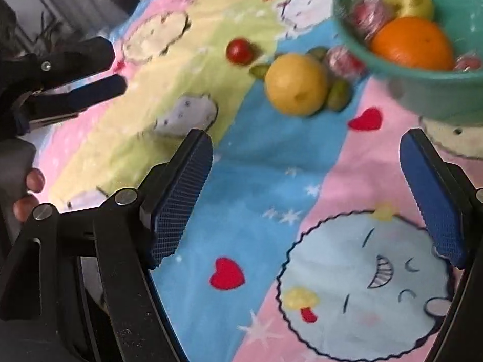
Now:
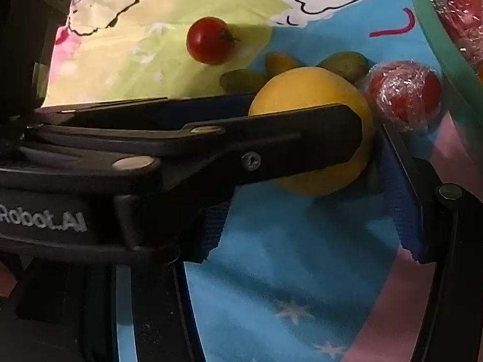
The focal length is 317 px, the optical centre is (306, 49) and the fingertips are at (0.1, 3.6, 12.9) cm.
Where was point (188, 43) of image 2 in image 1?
[227, 55]
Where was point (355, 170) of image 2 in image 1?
[320, 101]
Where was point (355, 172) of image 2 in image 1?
[320, 103]
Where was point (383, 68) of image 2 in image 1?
[331, 50]
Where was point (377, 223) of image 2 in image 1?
[336, 125]
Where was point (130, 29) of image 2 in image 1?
[180, 54]
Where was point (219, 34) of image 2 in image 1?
[247, 47]
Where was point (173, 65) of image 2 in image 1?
[217, 70]
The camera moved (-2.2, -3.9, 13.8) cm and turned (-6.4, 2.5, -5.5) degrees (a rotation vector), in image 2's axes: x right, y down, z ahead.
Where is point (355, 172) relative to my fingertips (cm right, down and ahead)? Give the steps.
Match in image 1: (320, 103)
Lens distortion: too large to triangulate
Estimated depth ~ 11.2 cm
Right of the camera ~ 1.8 cm
Down from the camera ~ 4.6 cm
Offset = (right, down, depth) - fingertips = (1.8, 4.6, 11.2) - (0.1, 3.6, 12.9) = (1.7, 1.0, -1.7) cm
Between the fingers? yes
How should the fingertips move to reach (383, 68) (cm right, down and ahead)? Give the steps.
Match in image 1: (331, 50)
Lens distortion: small
Without the rotation = (331, 50) rotated by (6.4, -2.5, 5.5) degrees = (319, 16)
Shift in x = 319 - 383 = -64 px
Pixels from centre = 319 - 306 = 13 px
Depth = (focal length * move right - pixels from centre * move ahead) / shift = (317 * (-2.2) - 13 * 13.8) / (-64) = (-697.4 - 179.4) / (-64) = -876.8 / (-64) = 13.7 cm
Right of the camera = (x - centre x) * depth / focal length = (383 - 306) * 13.7 / 317 = 3.3 cm
Down from the camera = (y - centre y) * depth / focal length = (68 - 49) * 13.7 / 317 = 0.8 cm
Offset = (right, down, depth) - fingertips = (3.3, 0.8, 13.7) - (0.1, 3.6, 12.9) = (3.2, -2.8, 0.8) cm
Between the fingers? no
